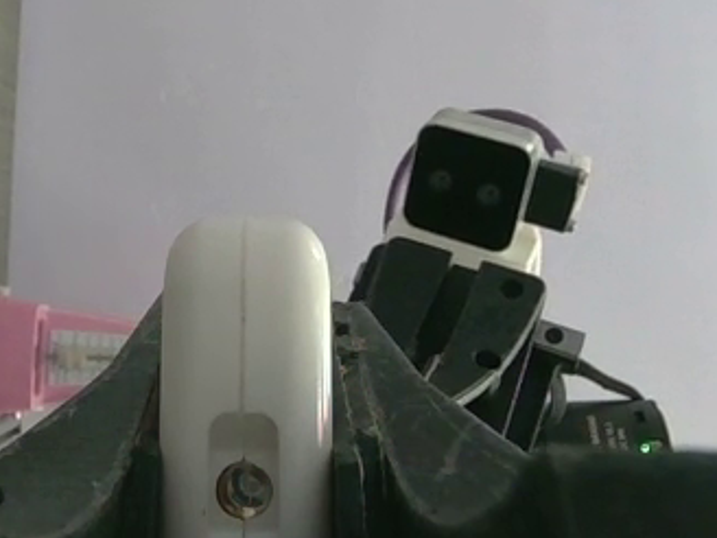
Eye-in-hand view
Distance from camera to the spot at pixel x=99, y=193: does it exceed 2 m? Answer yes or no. no
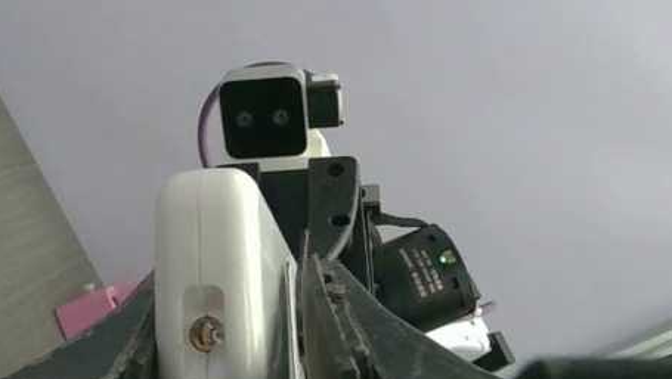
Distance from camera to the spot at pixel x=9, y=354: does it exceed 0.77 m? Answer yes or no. no
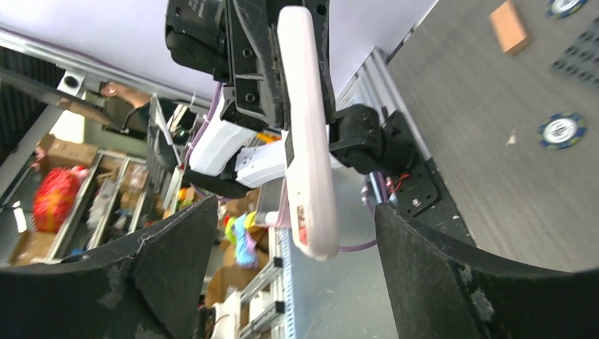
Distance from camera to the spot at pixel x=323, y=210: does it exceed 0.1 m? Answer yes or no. yes
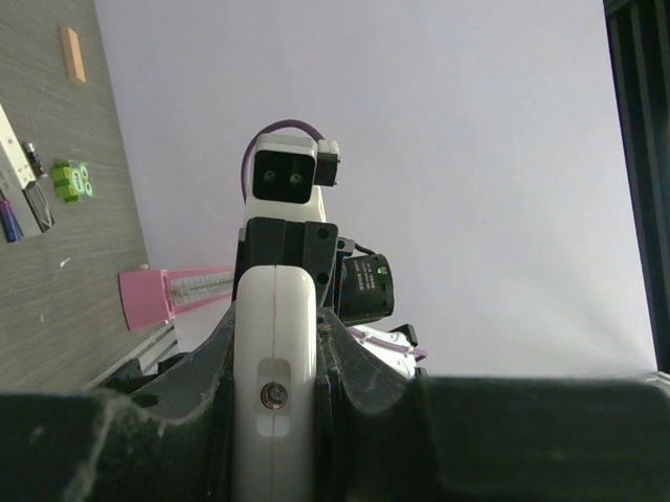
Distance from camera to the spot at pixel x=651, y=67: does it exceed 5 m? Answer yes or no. no
